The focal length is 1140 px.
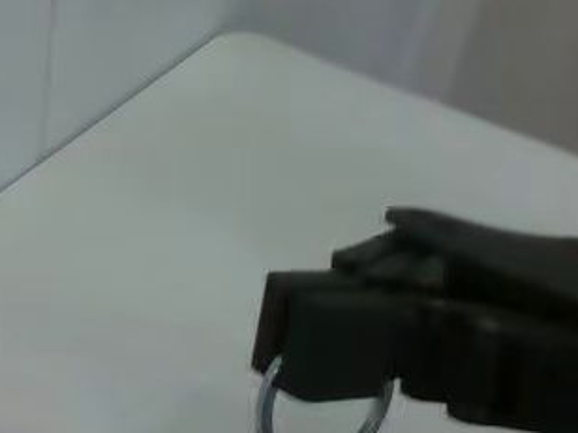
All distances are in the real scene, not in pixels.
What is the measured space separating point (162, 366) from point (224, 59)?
301mm

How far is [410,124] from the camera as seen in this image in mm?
763

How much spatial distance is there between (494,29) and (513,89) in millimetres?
73

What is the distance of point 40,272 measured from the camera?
0.567 meters

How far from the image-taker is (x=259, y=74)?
774 mm

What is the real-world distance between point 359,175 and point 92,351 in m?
0.234

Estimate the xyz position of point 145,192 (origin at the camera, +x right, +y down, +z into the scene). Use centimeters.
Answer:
(-8.1, -1.4, 64.0)

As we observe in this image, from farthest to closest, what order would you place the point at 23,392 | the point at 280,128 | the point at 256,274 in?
1. the point at 280,128
2. the point at 256,274
3. the point at 23,392

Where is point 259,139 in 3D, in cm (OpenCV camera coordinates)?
(-1.8, -4.8, 70.8)

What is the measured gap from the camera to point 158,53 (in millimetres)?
689

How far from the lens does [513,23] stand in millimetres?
1292

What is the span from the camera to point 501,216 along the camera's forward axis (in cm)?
70.2

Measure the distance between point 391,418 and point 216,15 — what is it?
1.019 feet

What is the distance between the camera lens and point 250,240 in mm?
627

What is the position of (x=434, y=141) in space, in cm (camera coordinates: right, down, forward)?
(9.2, -4.8, 75.3)

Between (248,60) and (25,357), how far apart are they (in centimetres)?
32.8

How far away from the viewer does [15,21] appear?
526 mm

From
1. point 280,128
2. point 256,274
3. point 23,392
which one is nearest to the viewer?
point 23,392

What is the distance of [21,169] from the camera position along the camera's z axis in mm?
608

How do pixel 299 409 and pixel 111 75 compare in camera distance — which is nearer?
pixel 299 409

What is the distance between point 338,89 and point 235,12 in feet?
0.284

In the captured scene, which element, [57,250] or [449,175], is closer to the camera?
[57,250]

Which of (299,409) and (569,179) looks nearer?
(299,409)
